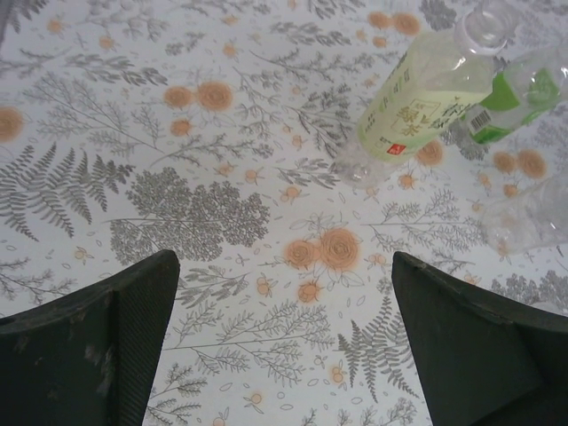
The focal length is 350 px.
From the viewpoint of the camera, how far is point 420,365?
4.49 inches

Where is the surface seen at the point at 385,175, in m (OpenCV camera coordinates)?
(0.107, -0.039, 0.353)

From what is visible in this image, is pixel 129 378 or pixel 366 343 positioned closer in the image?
pixel 129 378

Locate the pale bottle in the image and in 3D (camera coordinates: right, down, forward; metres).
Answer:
(422, 98), at (0.098, -0.080, 0.238)

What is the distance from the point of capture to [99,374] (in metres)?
0.089

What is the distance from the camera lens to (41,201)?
332mm

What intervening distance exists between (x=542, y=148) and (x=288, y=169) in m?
0.346

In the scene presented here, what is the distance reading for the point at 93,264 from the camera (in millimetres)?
323

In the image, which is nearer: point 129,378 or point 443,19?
point 129,378

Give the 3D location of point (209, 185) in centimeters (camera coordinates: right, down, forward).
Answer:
(-7.5, -2.9, 36.4)

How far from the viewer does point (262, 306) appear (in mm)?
337

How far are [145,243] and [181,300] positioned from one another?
2.59 inches

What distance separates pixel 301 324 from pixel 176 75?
1.002 feet

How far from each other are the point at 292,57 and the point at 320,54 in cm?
3.8

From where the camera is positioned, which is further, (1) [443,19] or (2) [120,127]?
(1) [443,19]

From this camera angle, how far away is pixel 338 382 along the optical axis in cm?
32.8

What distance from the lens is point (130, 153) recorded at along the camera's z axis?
14.18 inches

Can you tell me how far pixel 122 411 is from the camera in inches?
4.01
